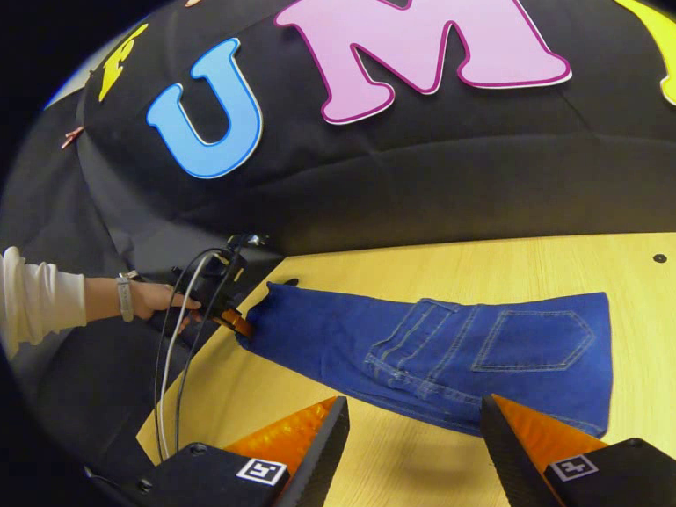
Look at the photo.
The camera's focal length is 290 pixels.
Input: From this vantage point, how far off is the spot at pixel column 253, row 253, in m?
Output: approx. 0.930 m
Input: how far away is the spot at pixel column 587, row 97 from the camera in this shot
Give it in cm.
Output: approx. 20.2 cm
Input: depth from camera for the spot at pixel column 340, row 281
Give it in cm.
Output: approx. 65.2 cm
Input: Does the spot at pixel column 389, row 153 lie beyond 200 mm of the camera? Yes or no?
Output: yes
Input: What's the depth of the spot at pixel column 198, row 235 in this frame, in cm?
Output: approx. 89.6 cm
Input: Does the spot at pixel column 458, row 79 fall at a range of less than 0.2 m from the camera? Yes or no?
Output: no
